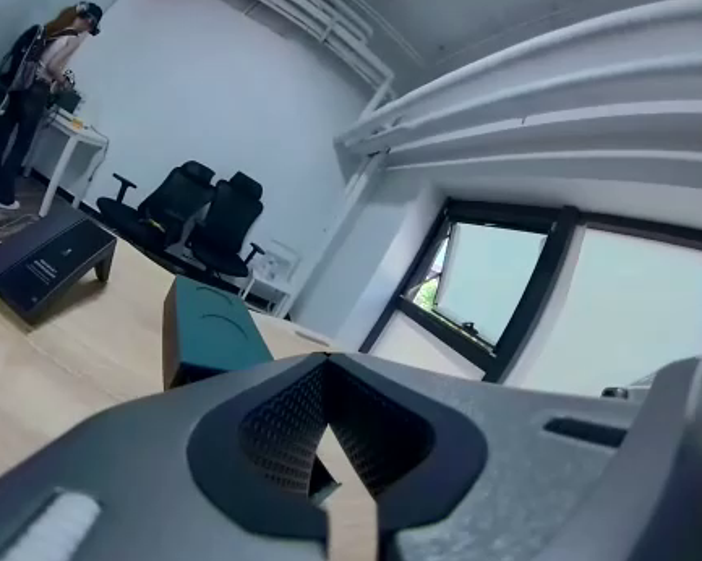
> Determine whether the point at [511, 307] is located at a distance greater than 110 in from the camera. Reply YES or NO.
NO
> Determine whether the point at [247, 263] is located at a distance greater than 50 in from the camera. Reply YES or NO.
YES
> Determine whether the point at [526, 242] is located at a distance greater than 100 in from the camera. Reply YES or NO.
NO
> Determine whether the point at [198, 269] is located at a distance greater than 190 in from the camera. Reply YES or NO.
NO
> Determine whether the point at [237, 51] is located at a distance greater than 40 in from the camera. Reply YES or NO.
YES
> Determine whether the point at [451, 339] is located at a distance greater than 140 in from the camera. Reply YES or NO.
NO
